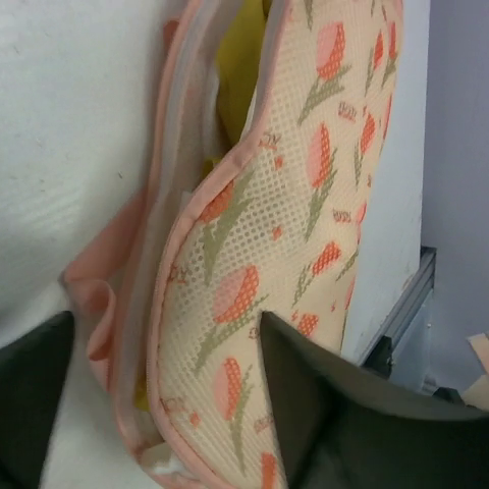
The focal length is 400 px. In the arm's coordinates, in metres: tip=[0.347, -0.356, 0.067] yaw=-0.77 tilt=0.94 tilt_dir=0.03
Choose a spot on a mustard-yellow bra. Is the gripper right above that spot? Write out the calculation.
Mustard-yellow bra: pixel (237, 71)
Spot straight below the gripper: (169, 312)
Offset right in the picture ≈ 0.062 m
Offset up in the picture ≈ 0.097 m
Picture right, in the arm's axes = (cos(yaw), sin(yaw)) = (cos(-0.77), sin(-0.77)) = (0.718, -0.696)
Picture up, in the arm's axes = (-sin(yaw), cos(yaw)) = (0.696, 0.718)
Move = offset right * picture right + offset up * picture up = 0.062 * (0.718, -0.696) + 0.097 * (0.696, 0.718) = (0.112, 0.026) m
Target = tip + move = (0.347, -0.356) + (0.112, 0.026) = (0.459, -0.330) m
Length of the move = sqrt(0.112^2 + 0.026^2) = 0.115 m
Lined up (within 0.02 m)? 0.115 >= 0.02, so no
